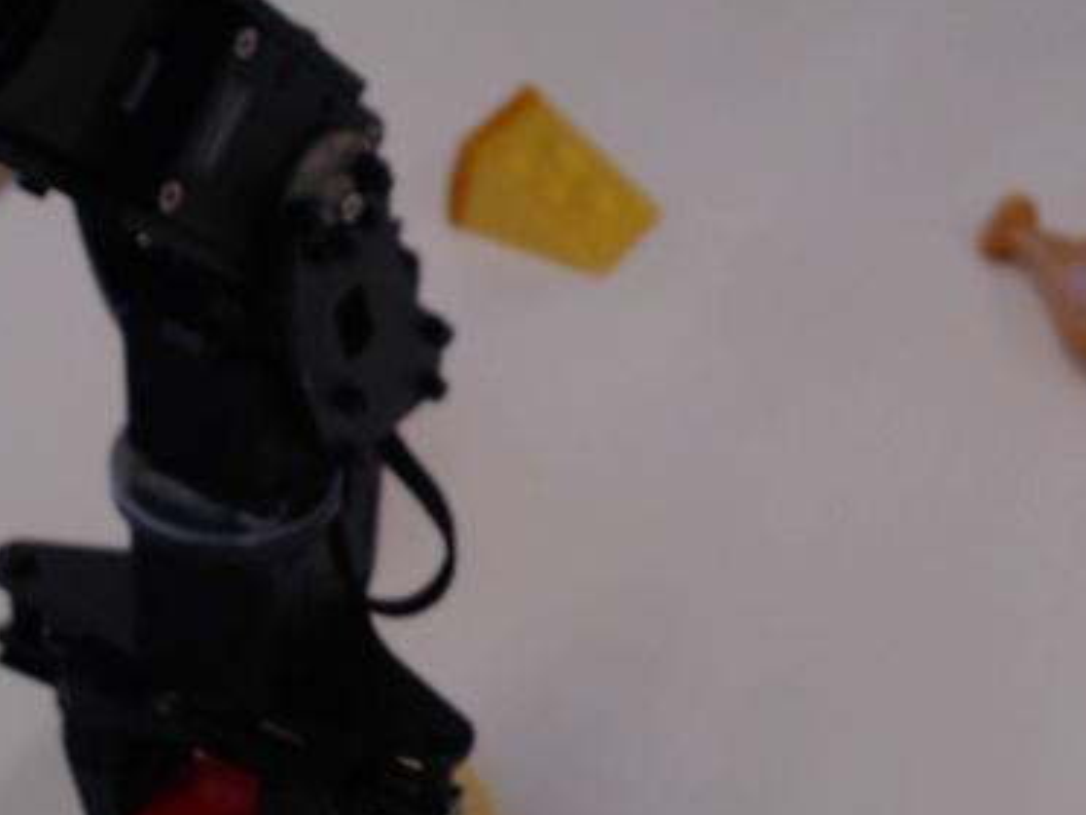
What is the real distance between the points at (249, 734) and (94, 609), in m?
0.04
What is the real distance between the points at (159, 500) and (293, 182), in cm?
7.3
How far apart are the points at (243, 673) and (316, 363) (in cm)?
7.5
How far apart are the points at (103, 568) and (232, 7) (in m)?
0.15
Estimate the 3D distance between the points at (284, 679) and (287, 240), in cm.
10.6
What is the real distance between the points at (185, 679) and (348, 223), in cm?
10.7
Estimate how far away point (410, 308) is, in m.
0.29
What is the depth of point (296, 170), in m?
0.25
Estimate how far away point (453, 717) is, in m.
0.34
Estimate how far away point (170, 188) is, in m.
0.23
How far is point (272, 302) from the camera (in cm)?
29.1
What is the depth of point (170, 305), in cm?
28.6
